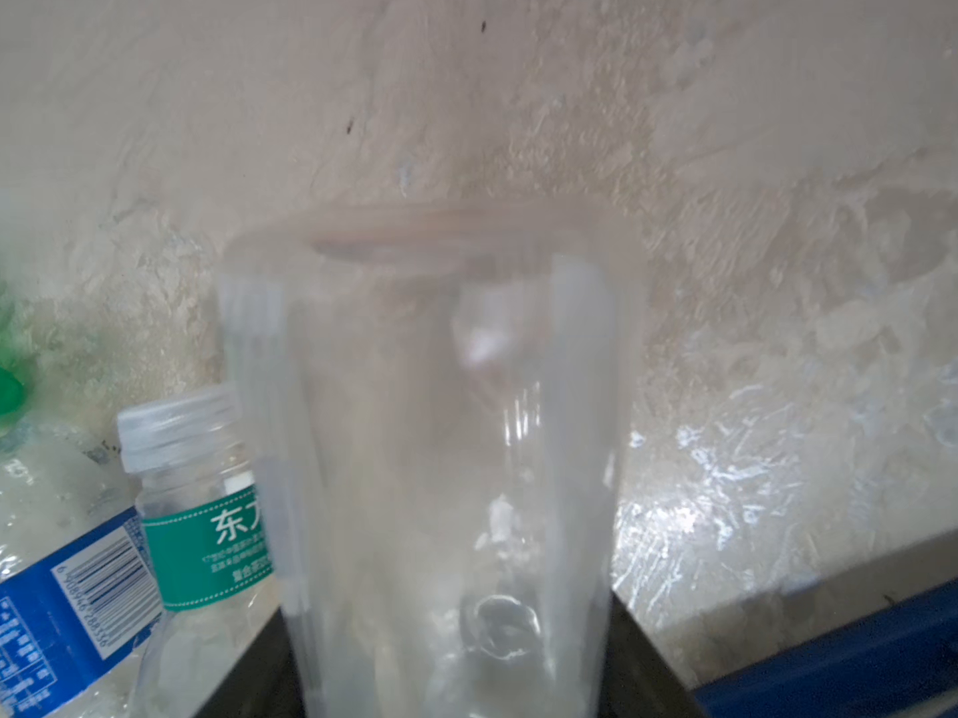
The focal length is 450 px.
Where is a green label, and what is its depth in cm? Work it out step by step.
Position in the image: (207, 547)
Edges: (197, 507), (225, 597)
Apparent span = √((225 − 197)² + (597 − 507)²) = 94 px
True span ≈ 2.6 cm
Depth = focal length × true span ÷ apparent span = 450 × 2.6 ÷ 94 = 12.4 cm
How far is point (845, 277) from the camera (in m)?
0.14
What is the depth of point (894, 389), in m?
0.14
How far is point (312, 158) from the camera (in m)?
0.17
